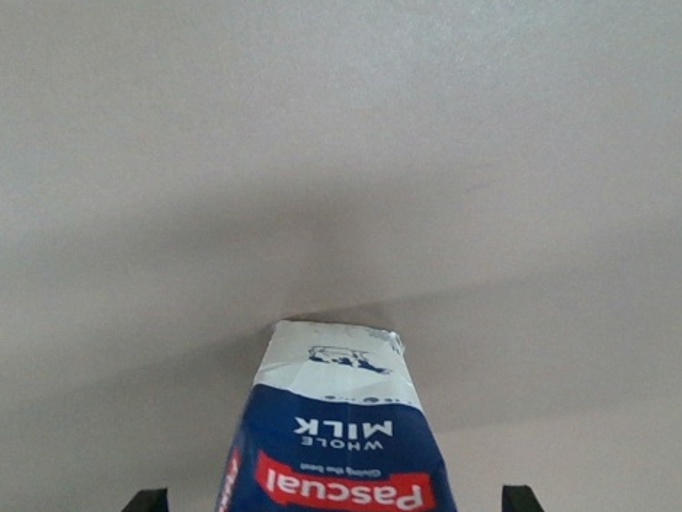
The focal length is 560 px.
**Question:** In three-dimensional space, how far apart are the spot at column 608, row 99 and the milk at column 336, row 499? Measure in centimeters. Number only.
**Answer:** 24.6

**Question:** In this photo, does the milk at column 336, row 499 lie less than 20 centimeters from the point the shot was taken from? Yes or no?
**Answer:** Yes

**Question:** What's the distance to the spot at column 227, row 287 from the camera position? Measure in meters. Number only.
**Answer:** 0.319

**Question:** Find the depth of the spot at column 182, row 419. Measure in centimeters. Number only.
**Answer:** 33.8

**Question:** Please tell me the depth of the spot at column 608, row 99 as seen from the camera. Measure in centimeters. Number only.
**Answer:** 29.1

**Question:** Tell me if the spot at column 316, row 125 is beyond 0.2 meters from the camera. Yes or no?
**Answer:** Yes

